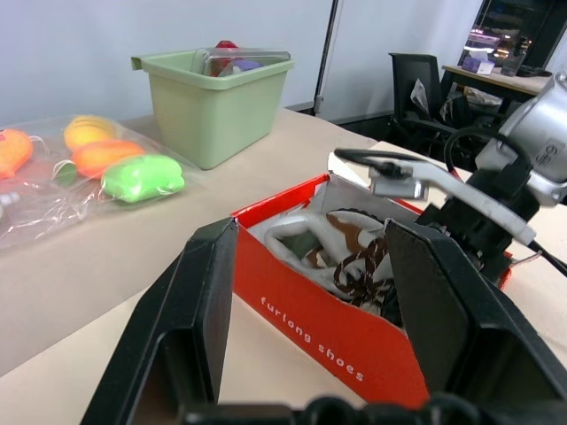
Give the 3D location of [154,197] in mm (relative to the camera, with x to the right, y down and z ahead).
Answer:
(-154, -18, 427)

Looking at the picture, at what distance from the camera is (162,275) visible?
7.2 cm

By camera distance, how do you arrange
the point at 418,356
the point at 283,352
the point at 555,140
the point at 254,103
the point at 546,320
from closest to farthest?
1. the point at 418,356
2. the point at 555,140
3. the point at 283,352
4. the point at 546,320
5. the point at 254,103

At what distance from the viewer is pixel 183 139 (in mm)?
505

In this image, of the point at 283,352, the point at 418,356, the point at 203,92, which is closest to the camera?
the point at 418,356

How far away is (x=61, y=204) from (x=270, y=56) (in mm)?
440

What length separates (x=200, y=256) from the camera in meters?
0.074

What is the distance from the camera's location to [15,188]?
36.5 centimetres

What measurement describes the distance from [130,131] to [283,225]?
0.411 metres

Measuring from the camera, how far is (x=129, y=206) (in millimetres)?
407

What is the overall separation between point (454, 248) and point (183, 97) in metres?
0.461

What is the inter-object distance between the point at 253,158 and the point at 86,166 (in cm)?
25.6

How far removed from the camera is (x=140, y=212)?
1.347 feet

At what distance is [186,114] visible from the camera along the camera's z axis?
18.98 inches

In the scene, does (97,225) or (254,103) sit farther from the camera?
(254,103)

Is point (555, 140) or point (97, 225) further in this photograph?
point (97, 225)

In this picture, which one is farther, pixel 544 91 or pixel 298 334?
pixel 298 334

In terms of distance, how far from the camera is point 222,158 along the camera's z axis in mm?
540

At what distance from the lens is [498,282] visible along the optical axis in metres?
0.240

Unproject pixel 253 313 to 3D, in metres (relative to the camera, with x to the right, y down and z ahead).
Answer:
(-0.023, 0.090, 0.307)

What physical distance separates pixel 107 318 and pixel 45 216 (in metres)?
0.147

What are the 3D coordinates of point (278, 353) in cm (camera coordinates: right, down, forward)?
(-0.1, 11.3, 27.5)

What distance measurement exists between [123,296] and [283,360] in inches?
5.93
